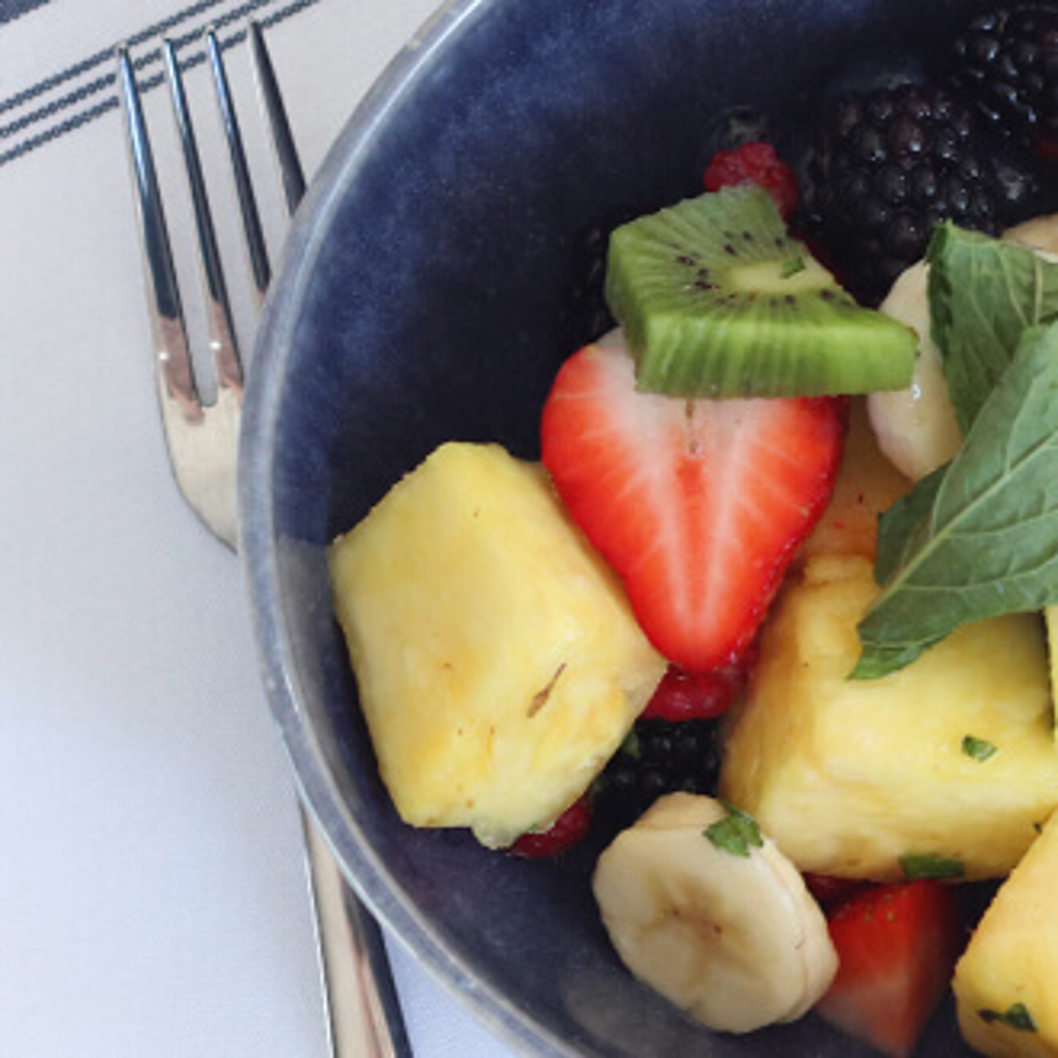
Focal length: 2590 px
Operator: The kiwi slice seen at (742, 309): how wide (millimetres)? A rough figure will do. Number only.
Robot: 22
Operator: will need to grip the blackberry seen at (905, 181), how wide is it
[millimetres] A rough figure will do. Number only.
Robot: 21
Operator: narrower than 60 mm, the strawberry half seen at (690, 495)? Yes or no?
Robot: Yes
